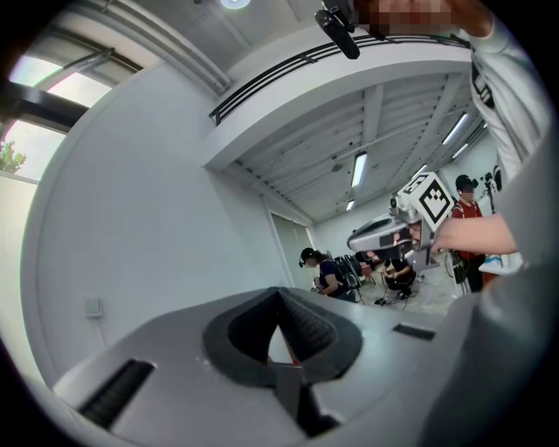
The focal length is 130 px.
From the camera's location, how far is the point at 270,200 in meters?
2.440

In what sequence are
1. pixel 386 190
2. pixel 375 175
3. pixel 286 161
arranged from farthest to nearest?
pixel 386 190, pixel 375 175, pixel 286 161

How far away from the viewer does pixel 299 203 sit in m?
3.600

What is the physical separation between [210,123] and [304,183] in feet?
6.582

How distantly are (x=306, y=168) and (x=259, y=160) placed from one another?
899 millimetres

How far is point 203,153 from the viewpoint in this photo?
1.181 meters

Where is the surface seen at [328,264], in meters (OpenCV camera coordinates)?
(0.605, 0.474, 1.528)

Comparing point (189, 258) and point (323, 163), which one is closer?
point (189, 258)

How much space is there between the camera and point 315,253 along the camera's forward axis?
5.522 ft

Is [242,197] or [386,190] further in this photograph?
[386,190]

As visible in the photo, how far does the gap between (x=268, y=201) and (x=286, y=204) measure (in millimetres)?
688

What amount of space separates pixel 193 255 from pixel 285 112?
1.306 meters

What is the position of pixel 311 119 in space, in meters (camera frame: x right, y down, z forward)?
(0.371, -1.246, 1.269)

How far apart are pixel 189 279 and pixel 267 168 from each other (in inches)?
68.95

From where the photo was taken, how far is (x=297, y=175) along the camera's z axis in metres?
2.320

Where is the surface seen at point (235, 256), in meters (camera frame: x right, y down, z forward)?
(-0.394, 0.274, 1.126)

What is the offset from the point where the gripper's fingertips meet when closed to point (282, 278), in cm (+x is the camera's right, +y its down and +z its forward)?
(3.3, 67.6, 164.2)

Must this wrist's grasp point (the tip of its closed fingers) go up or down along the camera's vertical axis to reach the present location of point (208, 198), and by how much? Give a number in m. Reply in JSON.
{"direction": "up", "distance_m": 0.295}

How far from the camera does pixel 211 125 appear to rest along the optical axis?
1.523m

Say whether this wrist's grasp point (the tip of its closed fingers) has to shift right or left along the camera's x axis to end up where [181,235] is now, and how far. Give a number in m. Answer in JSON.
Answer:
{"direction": "left", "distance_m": 0.653}

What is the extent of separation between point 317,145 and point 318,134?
0.201 m

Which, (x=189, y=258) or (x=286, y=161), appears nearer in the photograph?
(x=189, y=258)

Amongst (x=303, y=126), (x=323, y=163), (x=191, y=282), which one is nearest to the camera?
(x=191, y=282)

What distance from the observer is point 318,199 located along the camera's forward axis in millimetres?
3720

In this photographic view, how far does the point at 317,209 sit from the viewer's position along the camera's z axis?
4.514m

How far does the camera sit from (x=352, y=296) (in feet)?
4.559

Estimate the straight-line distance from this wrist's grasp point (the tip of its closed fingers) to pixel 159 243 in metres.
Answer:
0.854
